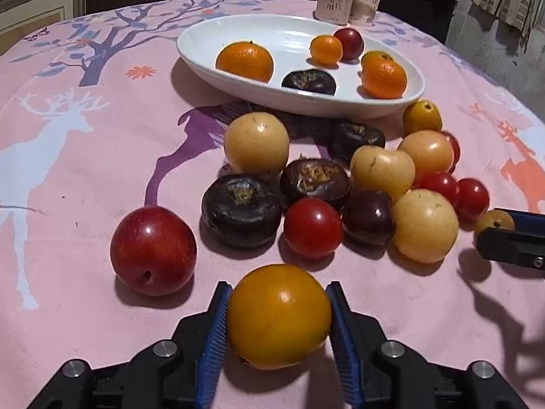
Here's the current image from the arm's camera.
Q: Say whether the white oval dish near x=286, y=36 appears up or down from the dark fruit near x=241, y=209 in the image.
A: Up.
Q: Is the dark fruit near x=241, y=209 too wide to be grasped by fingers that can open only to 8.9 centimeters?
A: No.
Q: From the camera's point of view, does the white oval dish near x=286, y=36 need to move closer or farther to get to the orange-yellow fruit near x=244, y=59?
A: Closer.
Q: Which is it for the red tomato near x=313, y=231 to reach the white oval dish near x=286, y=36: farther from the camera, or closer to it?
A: Farther.
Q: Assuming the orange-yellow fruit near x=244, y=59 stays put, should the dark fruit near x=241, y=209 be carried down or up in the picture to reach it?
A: Up.
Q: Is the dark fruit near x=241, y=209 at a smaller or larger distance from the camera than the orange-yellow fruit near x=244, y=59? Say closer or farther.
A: Closer.
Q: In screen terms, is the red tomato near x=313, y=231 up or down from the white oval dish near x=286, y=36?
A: Down.
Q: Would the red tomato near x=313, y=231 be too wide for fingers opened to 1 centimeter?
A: Yes.
